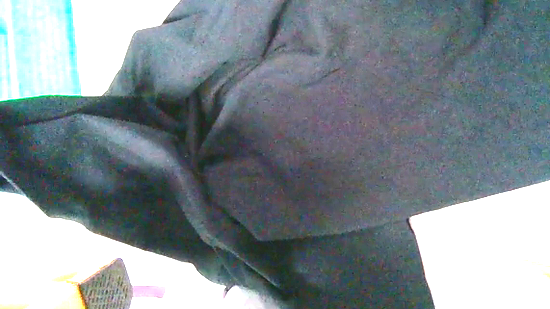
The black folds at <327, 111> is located 9 inches from the end effector's fingertips.
